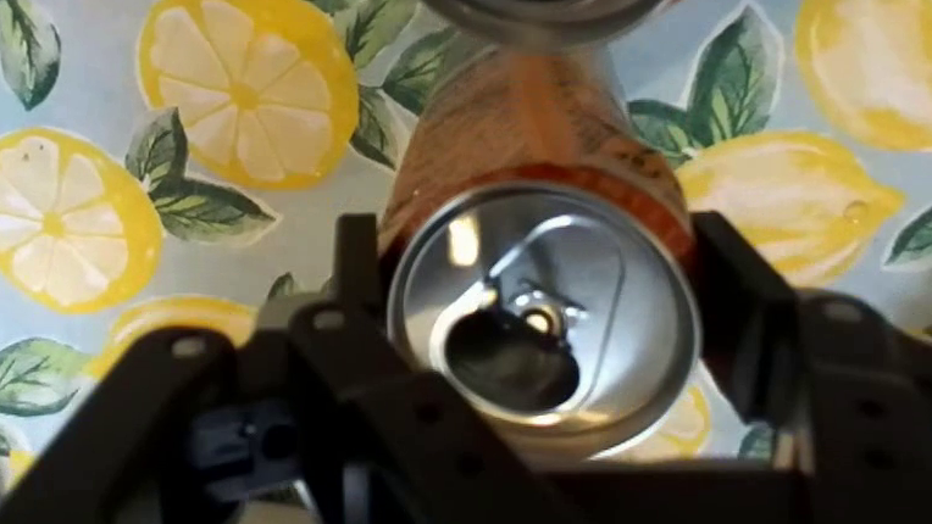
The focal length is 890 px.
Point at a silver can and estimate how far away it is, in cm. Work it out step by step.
Pixel: (542, 308)
Endpoints: (439, 212), (665, 413)
Span in the image = sqrt((665 - 439)^2 + (413 - 212)^2) = 302 px
Real span ≈ 4.9 cm
Depth = focal length * real span / span in the image = 890 * 4.9 / 302 = 14.4 cm
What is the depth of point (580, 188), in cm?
13.9
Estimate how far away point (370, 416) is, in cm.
9.4
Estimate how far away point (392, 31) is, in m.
0.299
